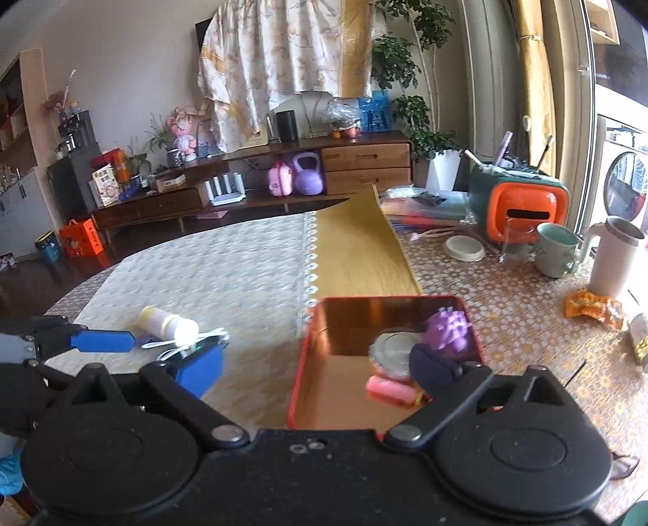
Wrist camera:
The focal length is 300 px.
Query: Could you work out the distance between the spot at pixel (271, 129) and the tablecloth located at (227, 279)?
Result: 1641 mm.
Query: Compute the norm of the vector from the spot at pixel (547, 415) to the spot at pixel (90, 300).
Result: 792 mm.
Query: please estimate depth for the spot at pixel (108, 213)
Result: 2015 mm.
